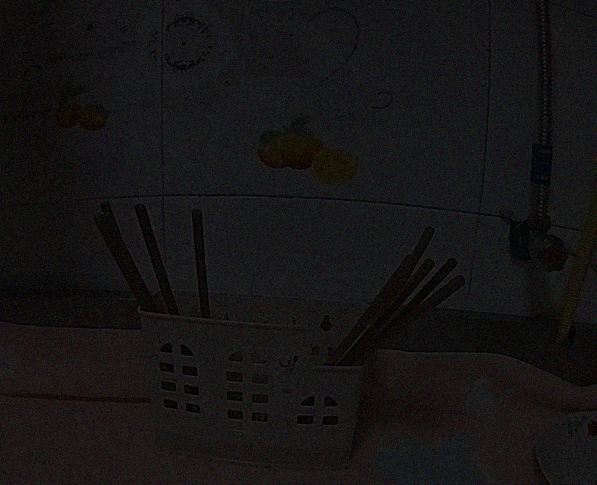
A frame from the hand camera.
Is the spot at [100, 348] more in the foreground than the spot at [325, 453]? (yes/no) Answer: No.
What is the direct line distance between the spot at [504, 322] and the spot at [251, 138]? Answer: The distance of the spot at [504, 322] from the spot at [251, 138] is about 0.32 m.
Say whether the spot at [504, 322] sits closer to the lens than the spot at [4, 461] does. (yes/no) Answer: No.
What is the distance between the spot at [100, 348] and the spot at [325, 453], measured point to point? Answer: Straight-line distance, the spot at [100, 348] to the spot at [325, 453]: 0.27 m.
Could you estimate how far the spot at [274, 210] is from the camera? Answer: The spot at [274, 210] sits 0.50 m from the camera.
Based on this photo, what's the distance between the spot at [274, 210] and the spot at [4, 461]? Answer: The spot at [274, 210] and the spot at [4, 461] are 0.37 m apart.
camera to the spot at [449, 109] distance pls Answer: The distance between the lens and the spot at [449, 109] is 0.46 m.
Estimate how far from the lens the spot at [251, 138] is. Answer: The range from the camera to the spot at [251, 138] is 0.48 m.
